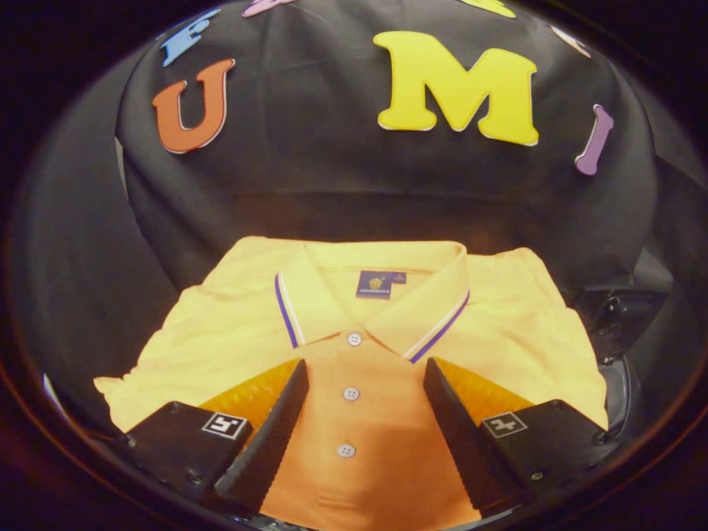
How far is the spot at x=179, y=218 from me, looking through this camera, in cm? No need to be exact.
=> 60 cm
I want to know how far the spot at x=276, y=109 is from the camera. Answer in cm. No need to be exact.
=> 39 cm
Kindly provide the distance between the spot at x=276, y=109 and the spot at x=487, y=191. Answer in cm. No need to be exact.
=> 51 cm
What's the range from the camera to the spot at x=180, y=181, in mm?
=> 517 mm
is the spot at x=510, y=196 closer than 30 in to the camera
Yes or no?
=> yes
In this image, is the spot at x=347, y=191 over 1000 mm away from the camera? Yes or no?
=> no
